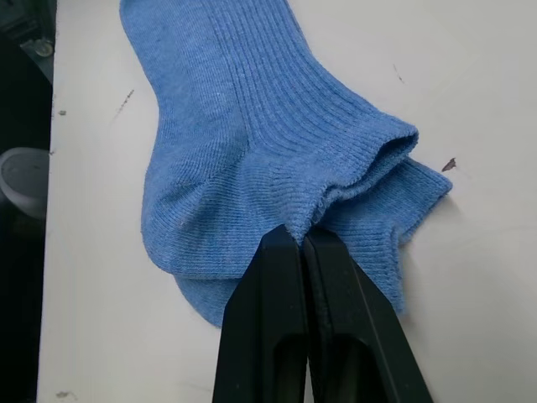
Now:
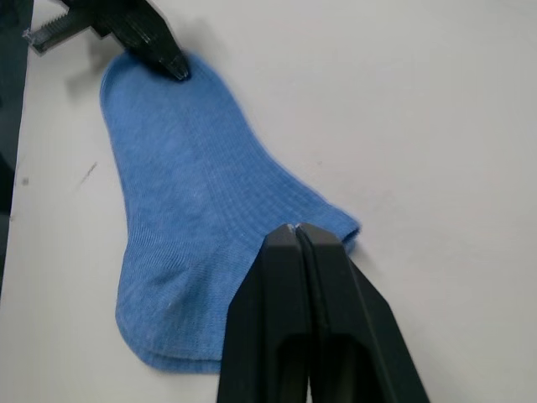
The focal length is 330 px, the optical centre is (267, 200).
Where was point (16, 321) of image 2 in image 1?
[62, 257]
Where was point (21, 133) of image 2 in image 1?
[56, 61]
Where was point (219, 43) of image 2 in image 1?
out of view
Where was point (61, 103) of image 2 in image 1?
[93, 26]
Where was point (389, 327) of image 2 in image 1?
on the gripper
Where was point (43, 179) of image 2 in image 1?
[79, 109]
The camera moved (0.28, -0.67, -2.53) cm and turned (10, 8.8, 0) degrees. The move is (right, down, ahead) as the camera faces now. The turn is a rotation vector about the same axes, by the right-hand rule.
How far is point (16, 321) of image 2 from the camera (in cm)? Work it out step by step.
Match in image 1: (62, 257)
Lens distortion: small
Corrected for the turn = (62, 257) rotated by (-10, -8.8, 0) degrees = (-30, 330)
Parallax in x = -30 − 16 = -46 px
Pixels from centre = -30 − 267 = -297 px
Depth = (focal length × move right − pixels from centre × move ahead) ÷ parallax = (330 × 0.28 − (-297) × (-2.53)) ÷ (-46) = (92.4 − 751.41) ÷ (-46) = -659.01 ÷ (-46) = 14.3 cm
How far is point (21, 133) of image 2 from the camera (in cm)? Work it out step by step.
Match in image 1: (56, 61)
Lens distortion: small
Corrected for the turn = (56, 61) rotated by (-10, -8.8, 0) degrees = (-8, 113)
Parallax in x = -8 − 21 = -29 px
Pixels from centre = -8 − 267 = -275 px
Depth = (focal length × move right − pixels from centre × move ahead) ÷ parallax = (330 × 0.28 − (-275) × (-2.53)) ÷ (-29) = (92.4 − 695.75) ÷ (-29) = -603.35 ÷ (-29) = 20.8 cm
